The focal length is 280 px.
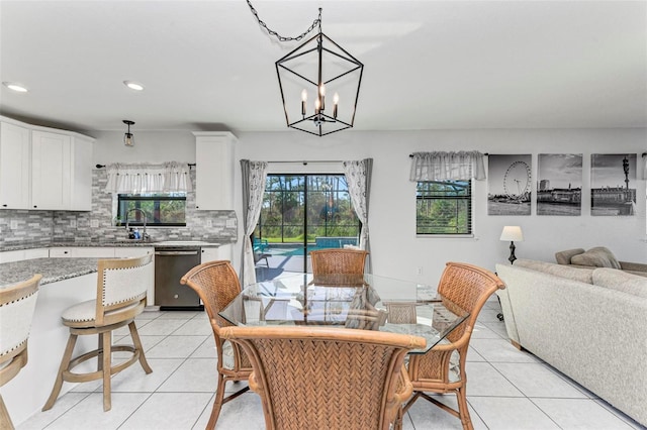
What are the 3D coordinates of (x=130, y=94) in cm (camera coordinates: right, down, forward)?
(-205, -129, 299)

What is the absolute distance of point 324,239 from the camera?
437 cm

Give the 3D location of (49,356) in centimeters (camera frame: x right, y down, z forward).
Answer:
(-175, 90, 179)

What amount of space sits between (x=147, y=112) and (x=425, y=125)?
3706mm

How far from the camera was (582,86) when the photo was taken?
2.81 m

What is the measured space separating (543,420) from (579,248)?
10.1 feet

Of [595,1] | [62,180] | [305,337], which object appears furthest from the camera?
[62,180]

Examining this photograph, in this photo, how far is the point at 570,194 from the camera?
13.6 ft

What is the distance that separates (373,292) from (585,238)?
395cm

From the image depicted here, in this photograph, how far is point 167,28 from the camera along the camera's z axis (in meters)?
1.93

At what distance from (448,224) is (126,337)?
4.31 m

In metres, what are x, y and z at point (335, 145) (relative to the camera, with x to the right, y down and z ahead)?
(0.18, -1.05, 4.25)

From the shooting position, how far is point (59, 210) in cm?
399

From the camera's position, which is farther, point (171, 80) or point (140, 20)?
point (171, 80)

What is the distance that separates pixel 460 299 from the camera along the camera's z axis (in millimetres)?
1765

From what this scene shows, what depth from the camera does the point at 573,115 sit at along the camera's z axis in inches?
142

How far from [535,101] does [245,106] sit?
131 inches

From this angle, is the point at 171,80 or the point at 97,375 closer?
the point at 97,375

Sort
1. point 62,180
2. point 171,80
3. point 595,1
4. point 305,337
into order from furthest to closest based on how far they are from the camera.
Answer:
point 62,180 > point 171,80 > point 595,1 > point 305,337

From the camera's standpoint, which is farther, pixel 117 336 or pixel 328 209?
pixel 328 209

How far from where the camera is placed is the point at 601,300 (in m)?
1.79

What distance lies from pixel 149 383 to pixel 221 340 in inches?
36.9

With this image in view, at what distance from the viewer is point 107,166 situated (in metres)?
4.19
